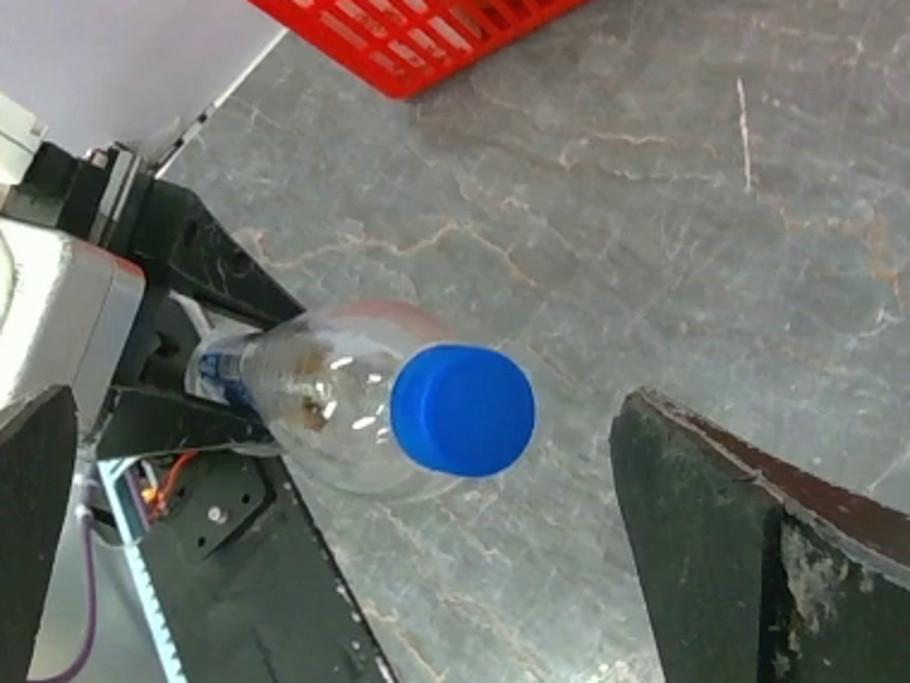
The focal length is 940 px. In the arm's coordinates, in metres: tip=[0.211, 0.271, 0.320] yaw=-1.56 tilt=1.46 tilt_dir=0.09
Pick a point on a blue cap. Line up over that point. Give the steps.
Blue cap: at (463, 401)
Spot straight below the gripper: (801, 675)
Gap right in the image ≈ -0.011 m
Gap up in the image ≈ 0.027 m
Image right, in the arm's axes = (cos(yaw), sin(yaw)) = (cos(-1.56), sin(-1.56)) = (0.011, -1.000)
Image up, in the arm's axes = (-sin(yaw), cos(yaw)) = (1.000, 0.011)
Move = gap right × image right + gap up × image up = -0.011 × (0.011, -1.000) + 0.027 × (1.000, 0.011) = (0.027, 0.011) m
Goal = tip + move = (0.211, 0.271) + (0.027, 0.011) = (0.238, 0.282) m
Length of the move = √(0.027² + 0.011²) = 0.029 m
Lined up already (within 0.02 m)? 0.029 ≥ 0.02, so no
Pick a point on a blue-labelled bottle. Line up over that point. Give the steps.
Blue-labelled bottle: at (389, 408)
Spot straight below the gripper: (801, 675)
Gap right in the image ≈ -0.031 m
Gap up in the image ≈ 0.031 m
Image right, in the arm's axes = (cos(yaw), sin(yaw)) = (cos(-1.56), sin(-1.56)) = (0.011, -1.000)
Image up, in the arm's axes = (-sin(yaw), cos(yaw)) = (1.000, 0.011)
Move = gap right × image right + gap up × image up = -0.031 × (0.011, -1.000) + 0.031 × (1.000, 0.011) = (0.031, 0.031) m
Goal = tip + move = (0.211, 0.271) + (0.031, 0.031) = (0.242, 0.302) m
Length of the move = √(0.031² + 0.031²) = 0.044 m
Lined up already (within 0.02 m)? 0.044 ≥ 0.02, so no
